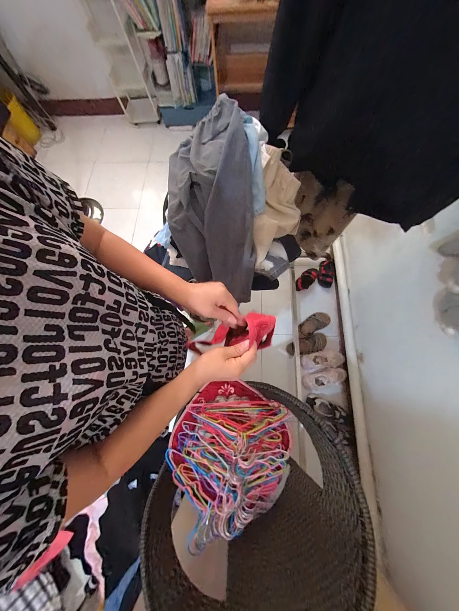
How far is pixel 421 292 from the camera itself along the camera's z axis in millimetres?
862

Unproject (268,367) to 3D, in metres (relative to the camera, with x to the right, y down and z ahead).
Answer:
(0.245, 0.389, 1.265)

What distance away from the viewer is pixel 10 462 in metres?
0.160

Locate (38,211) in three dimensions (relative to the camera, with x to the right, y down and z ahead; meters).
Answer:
(-0.203, -0.100, 0.215)

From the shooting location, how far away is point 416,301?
892 millimetres

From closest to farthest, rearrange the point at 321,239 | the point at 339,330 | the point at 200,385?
the point at 200,385, the point at 321,239, the point at 339,330

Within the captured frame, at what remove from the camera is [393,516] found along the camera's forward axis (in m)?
0.846

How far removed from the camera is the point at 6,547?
0.174 meters

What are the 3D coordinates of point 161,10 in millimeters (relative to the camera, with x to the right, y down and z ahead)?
(-413, -1804, 1236)

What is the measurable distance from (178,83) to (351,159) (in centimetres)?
165.4

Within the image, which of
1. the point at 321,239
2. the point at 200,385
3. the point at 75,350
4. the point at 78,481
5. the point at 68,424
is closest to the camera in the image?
the point at 68,424

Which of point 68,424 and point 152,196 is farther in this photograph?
point 152,196

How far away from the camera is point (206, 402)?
2.594 feet

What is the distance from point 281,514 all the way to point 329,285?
1.153m

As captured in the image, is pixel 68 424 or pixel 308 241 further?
pixel 308 241

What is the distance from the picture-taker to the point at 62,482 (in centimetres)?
22.7

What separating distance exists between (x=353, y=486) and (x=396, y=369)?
0.732m

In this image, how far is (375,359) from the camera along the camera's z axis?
1.061 m

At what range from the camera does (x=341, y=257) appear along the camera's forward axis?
1.275 meters

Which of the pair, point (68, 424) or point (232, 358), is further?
point (232, 358)

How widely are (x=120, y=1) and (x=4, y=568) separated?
239.1 centimetres

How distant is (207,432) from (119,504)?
59.7cm

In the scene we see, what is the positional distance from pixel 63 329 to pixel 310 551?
29.73 inches
